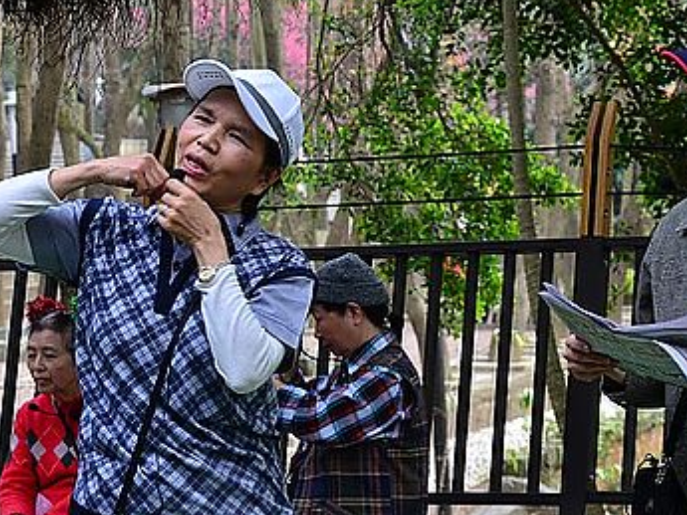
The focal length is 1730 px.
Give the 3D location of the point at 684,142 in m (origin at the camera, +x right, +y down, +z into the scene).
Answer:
(1.67, -0.57, 8.40)

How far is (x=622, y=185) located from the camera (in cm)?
1456

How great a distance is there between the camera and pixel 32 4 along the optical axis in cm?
334

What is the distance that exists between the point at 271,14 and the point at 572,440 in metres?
8.86

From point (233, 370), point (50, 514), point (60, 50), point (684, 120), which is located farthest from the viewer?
point (684, 120)

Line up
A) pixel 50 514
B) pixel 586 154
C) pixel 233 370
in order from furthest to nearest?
pixel 586 154, pixel 50 514, pixel 233 370

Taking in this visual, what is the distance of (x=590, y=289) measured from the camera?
535 cm

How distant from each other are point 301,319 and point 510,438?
475 inches

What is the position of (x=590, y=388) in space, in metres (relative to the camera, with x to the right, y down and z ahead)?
(0.77, 0.41, 5.34)

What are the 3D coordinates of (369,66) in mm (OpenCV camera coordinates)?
(180, -1334, 12029)

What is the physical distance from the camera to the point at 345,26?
35.1ft

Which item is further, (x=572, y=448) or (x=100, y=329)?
(x=572, y=448)

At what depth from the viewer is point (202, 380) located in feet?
9.48

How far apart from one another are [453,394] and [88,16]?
45.4 feet

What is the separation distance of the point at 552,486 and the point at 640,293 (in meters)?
9.76

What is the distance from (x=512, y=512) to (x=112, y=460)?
987 centimetres

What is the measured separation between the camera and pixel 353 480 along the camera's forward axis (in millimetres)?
4492

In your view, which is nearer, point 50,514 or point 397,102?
point 50,514

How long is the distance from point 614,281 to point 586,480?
6.78 metres

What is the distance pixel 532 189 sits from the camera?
30.8 ft

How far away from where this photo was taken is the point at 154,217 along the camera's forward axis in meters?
3.01

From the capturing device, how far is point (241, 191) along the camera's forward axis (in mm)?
3050

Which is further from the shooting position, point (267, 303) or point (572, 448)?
point (572, 448)
